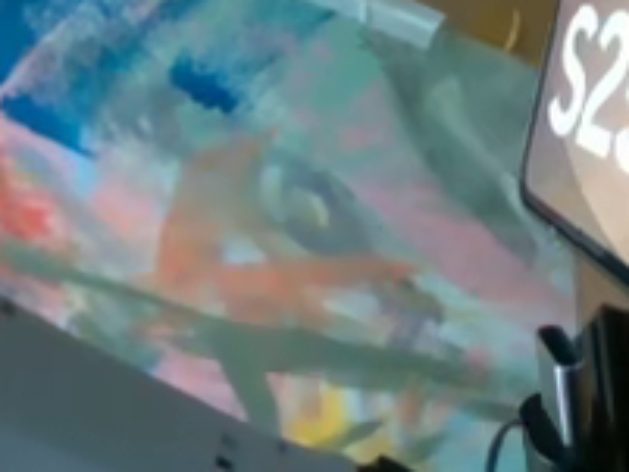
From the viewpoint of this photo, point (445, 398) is 50 inches away.
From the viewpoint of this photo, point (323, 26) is 37 inches away.
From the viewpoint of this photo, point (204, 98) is 40 inches away.
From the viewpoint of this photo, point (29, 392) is 14 inches away.
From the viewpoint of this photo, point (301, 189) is 42 inches away.
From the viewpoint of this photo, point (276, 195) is 43 inches away.
